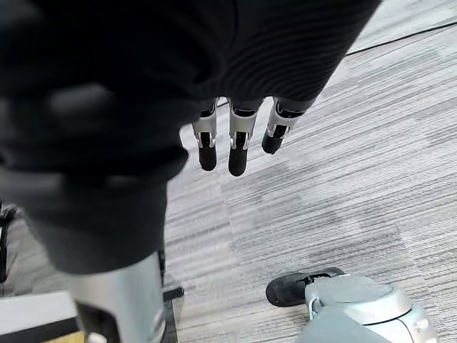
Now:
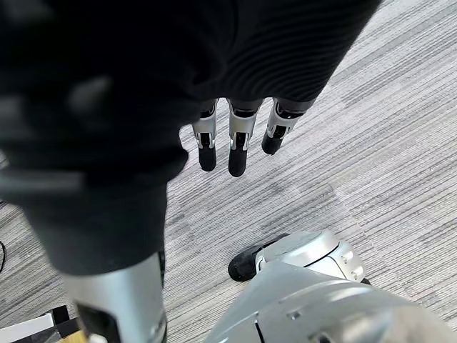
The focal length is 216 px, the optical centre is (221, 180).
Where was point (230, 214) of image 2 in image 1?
[277, 233]
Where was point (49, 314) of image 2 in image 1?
hidden
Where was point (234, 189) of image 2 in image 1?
[286, 209]
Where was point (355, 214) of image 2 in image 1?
[421, 265]
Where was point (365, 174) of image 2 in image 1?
[440, 224]
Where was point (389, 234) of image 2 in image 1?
[455, 295]
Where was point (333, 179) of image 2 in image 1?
[401, 220]
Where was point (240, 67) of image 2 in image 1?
on the gripper
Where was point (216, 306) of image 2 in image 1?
[247, 324]
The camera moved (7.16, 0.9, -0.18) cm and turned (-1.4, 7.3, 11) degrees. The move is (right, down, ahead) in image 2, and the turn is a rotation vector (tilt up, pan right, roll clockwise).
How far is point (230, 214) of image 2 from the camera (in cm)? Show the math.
Match in image 1: (277, 233)
Lens distortion: small
Without the rotation = (277, 233) rotated by (1.4, -7.3, -11) degrees = (257, 217)
Disparity in x = 257 - 230 = 27 px
Pixels from centre = 257 - 221 = 36 px
Depth = (focal length · move right - pixels from centre · move ahead) / disparity = (216 · 7.16 - 36 · (-0.18)) / 27 = (1546.56 - (-6.48)) / 27 = 1553.04 / 27 = 57.5 cm
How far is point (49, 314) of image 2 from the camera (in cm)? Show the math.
Match in image 1: hidden, so can't triangulate
Estimated depth ≈ 59.4 cm
